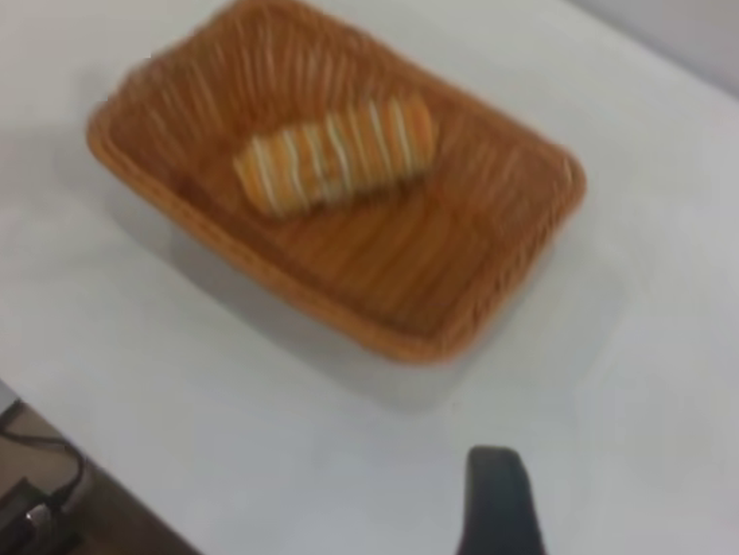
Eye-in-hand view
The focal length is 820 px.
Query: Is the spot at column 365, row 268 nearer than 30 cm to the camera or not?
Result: no
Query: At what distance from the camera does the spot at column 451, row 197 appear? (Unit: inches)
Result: 24.2 in
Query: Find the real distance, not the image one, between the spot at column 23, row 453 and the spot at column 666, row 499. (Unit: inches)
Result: 45.4 in
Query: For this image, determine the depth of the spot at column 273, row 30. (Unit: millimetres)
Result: 622 mm
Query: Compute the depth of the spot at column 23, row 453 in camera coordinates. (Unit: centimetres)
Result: 137.5 cm
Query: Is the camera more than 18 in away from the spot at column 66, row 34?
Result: yes
